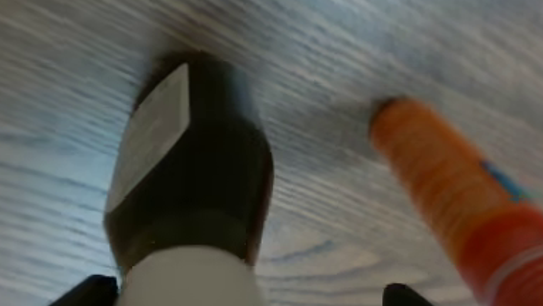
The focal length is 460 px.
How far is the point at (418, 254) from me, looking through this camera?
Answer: Its depth is about 221 millimetres.
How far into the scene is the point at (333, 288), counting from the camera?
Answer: Close to 225 millimetres.
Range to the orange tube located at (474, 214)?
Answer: Depth: 124 millimetres.
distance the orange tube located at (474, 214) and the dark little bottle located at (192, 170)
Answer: It's about 74 millimetres.
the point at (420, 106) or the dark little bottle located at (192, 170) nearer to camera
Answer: The dark little bottle located at (192, 170) is closest.
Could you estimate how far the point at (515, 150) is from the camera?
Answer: I'd estimate 199 millimetres.
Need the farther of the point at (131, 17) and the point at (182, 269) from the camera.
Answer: I'd go with the point at (131, 17).
